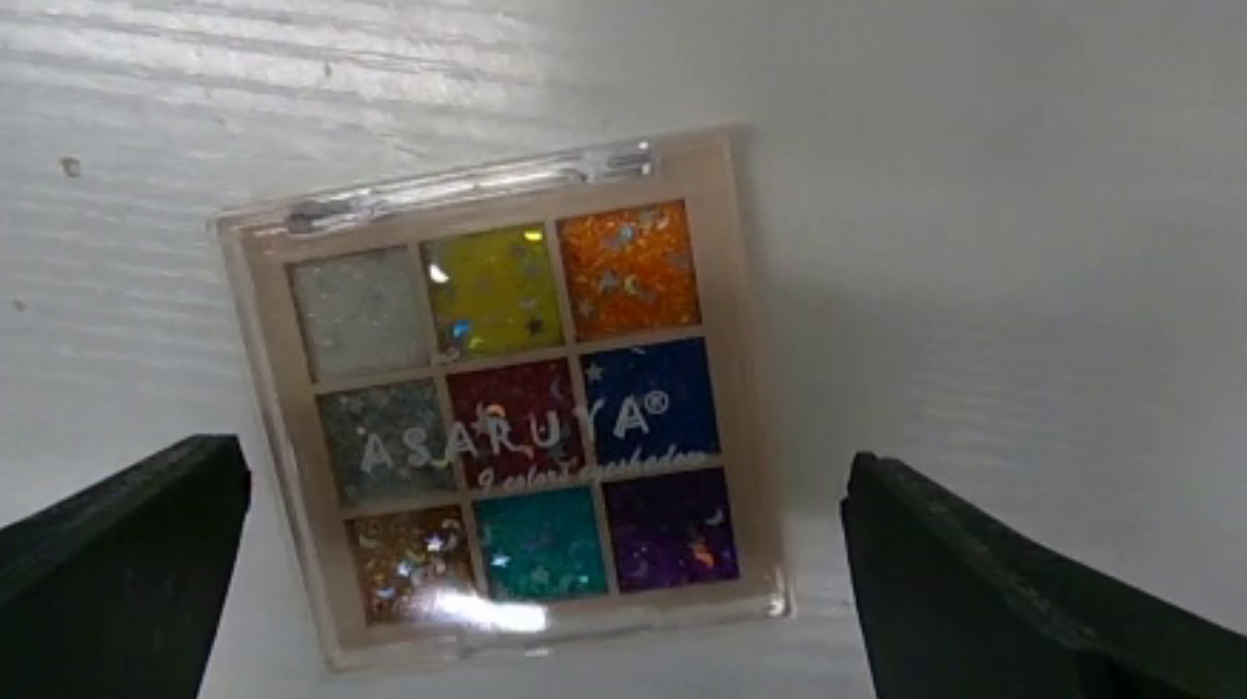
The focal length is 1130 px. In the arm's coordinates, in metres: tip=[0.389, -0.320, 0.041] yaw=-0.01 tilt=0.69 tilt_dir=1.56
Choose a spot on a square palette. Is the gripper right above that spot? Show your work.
Square palette: at (506, 395)
Spot straight below the gripper: (540, 444)
Error right in the picture: about -0.005 m
Error up in the picture: about 0.007 m
Picture right, in the arm's axes = (cos(yaw), sin(yaw)) = (cos(-0.01), sin(-0.01)) = (1.000, -0.010)
Picture up, in the arm's axes = (-sin(yaw), cos(yaw)) = (0.010, 1.000)
Move = error right * picture right + error up * picture up = -0.005 * (1.000, -0.010) + 0.007 * (0.010, 1.000) = (-0.005, 0.007) m
New position = tip + move = (0.389, -0.320) + (-0.005, 0.007) = (0.384, -0.313) m
Distance to move = sqrt((-0.005)^2 + 0.007^2) = 0.009 m
Lined up (within 0.02 m)? 0.009 < 0.02, so yes
